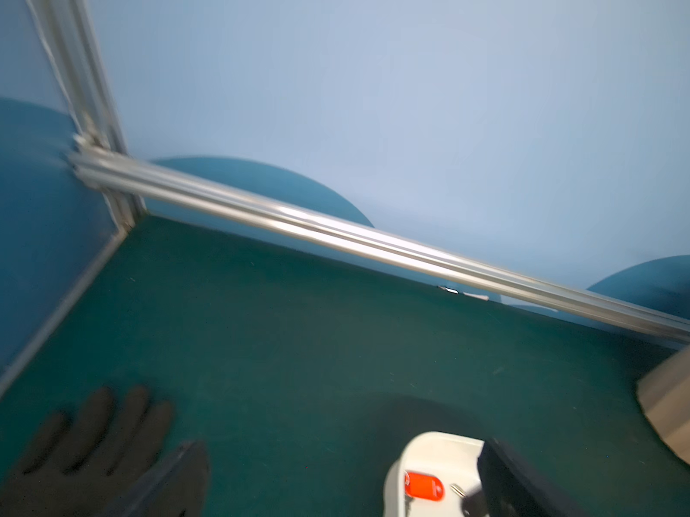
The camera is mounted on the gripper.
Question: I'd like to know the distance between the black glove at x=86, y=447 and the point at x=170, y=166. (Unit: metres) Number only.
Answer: 0.325

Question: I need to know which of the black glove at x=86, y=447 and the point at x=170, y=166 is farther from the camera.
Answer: point at x=170, y=166

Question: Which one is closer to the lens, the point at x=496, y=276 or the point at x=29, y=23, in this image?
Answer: point at x=29, y=23

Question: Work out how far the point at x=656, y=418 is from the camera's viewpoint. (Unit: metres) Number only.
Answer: 0.417

